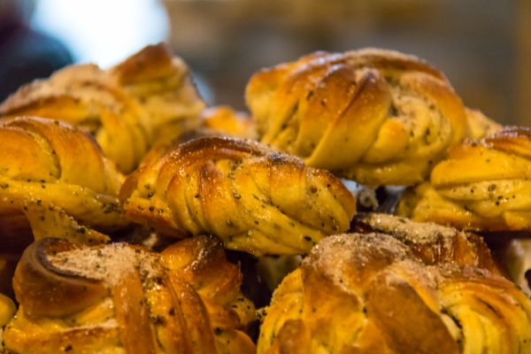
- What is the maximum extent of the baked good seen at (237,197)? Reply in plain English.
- Approximately 95 millimeters.
